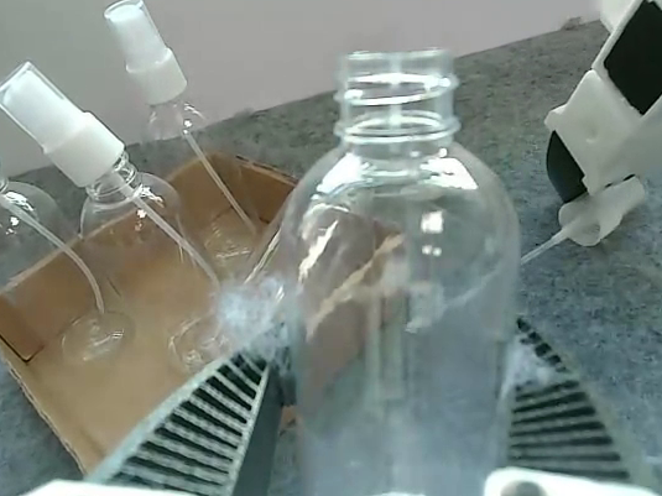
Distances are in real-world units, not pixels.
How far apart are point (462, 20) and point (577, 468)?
0.405 meters

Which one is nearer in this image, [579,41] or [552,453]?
[552,453]

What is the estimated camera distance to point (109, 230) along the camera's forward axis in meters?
0.218

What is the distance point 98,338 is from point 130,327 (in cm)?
1.7

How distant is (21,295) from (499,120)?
296 mm

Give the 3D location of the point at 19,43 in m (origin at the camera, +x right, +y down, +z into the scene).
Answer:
(-0.222, -0.145, 0.395)

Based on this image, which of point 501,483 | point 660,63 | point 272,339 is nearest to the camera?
point 501,483

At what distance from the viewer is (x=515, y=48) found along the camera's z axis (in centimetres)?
43.1

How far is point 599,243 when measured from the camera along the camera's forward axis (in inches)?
10.60

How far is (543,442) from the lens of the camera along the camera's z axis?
0.293ft

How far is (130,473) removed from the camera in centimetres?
8.4

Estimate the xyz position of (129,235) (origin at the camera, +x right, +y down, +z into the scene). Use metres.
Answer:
(-0.080, -0.005, 0.221)

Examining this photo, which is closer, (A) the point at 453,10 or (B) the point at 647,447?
(B) the point at 647,447

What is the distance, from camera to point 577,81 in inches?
14.92

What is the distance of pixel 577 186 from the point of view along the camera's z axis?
0.819 feet

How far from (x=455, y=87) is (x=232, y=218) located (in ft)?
0.610

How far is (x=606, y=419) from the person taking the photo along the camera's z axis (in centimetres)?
8.9

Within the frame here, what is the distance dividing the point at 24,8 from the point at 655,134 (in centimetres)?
39.2

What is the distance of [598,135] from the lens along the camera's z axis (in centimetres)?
22.0

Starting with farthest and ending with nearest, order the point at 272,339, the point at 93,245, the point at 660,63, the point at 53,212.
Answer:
1. the point at 53,212
2. the point at 93,245
3. the point at 660,63
4. the point at 272,339

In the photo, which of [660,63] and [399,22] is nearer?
[660,63]

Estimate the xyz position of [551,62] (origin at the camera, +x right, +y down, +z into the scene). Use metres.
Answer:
(0.158, -0.133, 0.405)

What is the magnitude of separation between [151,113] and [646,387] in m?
0.236
